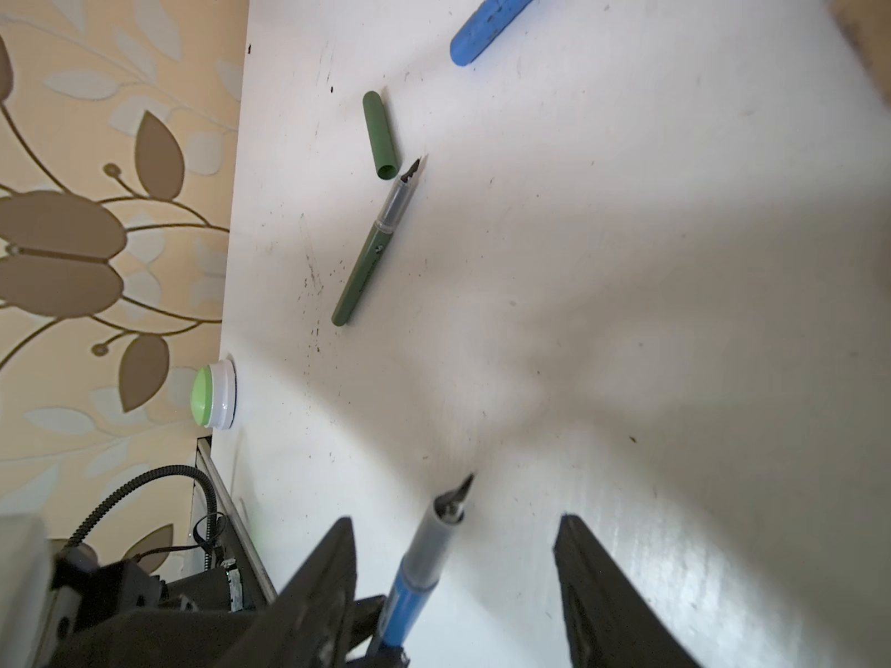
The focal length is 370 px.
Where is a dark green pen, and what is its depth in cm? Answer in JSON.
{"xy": [401, 193], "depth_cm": 21.1}
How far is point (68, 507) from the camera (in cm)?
52.7
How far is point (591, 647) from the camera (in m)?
0.075
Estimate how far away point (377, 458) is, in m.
0.229
